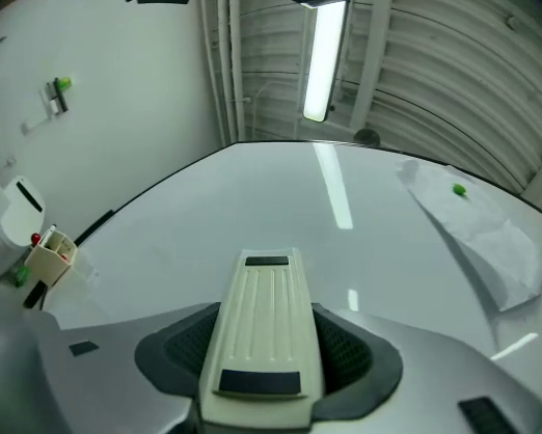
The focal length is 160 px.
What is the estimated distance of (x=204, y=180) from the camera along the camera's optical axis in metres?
0.386

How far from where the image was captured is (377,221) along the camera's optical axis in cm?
17.1

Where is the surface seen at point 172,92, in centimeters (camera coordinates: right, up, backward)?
(-106.8, 139.0, -132.2)

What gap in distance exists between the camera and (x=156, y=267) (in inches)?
6.86

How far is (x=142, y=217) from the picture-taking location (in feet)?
0.999

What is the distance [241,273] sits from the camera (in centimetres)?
10.1

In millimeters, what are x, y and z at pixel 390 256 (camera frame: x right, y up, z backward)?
(119, -38, -132)

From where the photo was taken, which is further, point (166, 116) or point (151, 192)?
point (166, 116)

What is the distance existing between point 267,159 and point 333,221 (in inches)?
11.42

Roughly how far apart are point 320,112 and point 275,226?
4.391 ft

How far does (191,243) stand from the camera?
19.9 cm

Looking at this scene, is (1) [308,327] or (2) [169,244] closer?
(1) [308,327]

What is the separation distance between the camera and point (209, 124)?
1.896m

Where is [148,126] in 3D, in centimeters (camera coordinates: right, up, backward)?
(-129.9, 99.8, -131.4)

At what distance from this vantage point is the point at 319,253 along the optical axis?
0.500 ft

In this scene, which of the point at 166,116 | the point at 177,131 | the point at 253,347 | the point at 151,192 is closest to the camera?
the point at 253,347

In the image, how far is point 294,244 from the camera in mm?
166

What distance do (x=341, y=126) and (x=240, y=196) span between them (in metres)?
1.365

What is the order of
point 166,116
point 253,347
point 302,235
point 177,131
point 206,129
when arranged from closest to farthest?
point 253,347 → point 302,235 → point 166,116 → point 177,131 → point 206,129

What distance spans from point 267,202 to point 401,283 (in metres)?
0.196

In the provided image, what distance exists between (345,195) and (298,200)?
0.071 meters

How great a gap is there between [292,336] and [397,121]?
1722 mm

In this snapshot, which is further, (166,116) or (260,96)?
(260,96)
